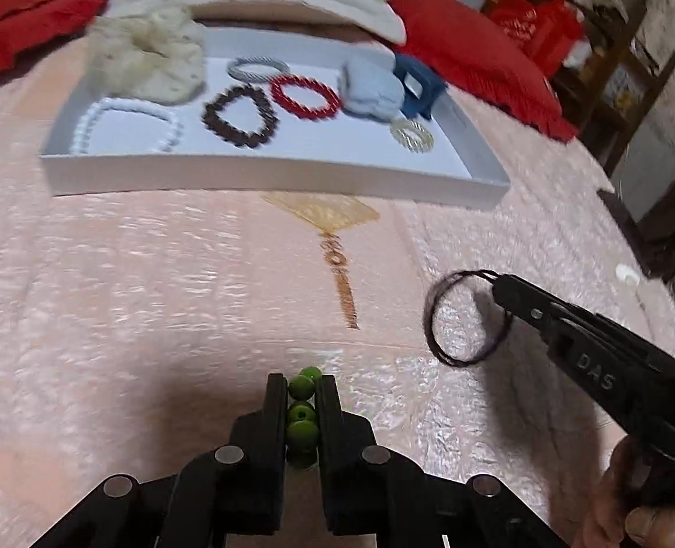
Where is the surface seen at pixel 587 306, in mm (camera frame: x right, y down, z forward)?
(229, 24, 269)

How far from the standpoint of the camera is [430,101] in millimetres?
318

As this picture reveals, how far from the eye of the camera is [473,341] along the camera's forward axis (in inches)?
8.02

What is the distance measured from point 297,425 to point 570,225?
37.2cm

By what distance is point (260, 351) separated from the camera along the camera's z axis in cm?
16.0

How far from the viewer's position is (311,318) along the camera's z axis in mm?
178

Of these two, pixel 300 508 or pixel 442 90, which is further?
pixel 442 90

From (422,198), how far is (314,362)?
0.493 feet

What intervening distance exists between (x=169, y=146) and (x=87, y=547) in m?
0.23

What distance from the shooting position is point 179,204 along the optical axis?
19.1 cm

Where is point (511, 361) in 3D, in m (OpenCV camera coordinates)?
(0.111, 0.053, 0.205)

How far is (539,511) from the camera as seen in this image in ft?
0.50

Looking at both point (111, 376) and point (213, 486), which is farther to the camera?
point (111, 376)

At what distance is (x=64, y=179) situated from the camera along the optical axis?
16.1 cm

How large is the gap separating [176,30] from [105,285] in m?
0.24

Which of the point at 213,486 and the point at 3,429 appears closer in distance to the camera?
the point at 213,486

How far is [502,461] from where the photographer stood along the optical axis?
0.542 feet

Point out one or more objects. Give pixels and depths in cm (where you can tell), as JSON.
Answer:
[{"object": "cream scrunchie", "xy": [148, 57], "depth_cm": 22.3}, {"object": "white tray", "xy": [280, 186], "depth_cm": 21.6}, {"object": "light blue scrunchie", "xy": [373, 89], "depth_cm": 27.6}, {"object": "thin black hair tie", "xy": [464, 320]}, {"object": "pale gold bracelet", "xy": [412, 136]}]
